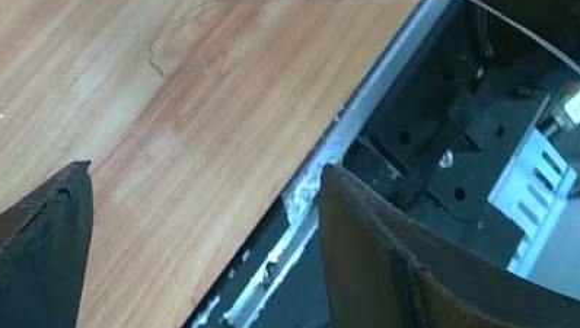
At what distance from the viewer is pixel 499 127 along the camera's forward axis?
326 millimetres

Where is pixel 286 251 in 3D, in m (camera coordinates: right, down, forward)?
(-0.003, 0.037, 0.277)

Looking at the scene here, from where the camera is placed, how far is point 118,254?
244 mm

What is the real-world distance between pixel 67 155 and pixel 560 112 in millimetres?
262

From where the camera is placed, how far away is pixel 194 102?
0.851 ft

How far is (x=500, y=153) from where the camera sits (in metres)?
0.33

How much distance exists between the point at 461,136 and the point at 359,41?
66 millimetres

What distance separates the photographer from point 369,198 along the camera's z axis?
124 millimetres

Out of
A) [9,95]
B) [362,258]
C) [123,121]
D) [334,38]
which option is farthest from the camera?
[334,38]

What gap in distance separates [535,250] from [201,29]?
20.4 centimetres

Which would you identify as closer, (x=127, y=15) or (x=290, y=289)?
(x=127, y=15)

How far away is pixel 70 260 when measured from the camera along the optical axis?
12.1 centimetres

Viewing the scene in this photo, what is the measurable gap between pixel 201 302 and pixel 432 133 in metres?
0.13

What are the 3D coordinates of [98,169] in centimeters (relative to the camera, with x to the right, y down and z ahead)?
(-7.5, 0.2, 24.0)

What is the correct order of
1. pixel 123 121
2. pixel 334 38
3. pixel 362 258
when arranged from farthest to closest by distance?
pixel 334 38, pixel 123 121, pixel 362 258

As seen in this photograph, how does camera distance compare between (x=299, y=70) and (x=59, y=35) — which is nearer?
(x=59, y=35)

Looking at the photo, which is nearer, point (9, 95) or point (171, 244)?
point (9, 95)

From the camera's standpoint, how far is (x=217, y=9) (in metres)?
0.27

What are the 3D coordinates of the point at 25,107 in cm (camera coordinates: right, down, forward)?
(-10.0, -2.1, 22.7)

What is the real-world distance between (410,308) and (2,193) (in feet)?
0.59

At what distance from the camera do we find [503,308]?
7.7 centimetres

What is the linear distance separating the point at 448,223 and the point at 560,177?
0.09 metres

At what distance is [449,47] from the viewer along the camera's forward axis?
0.31 meters
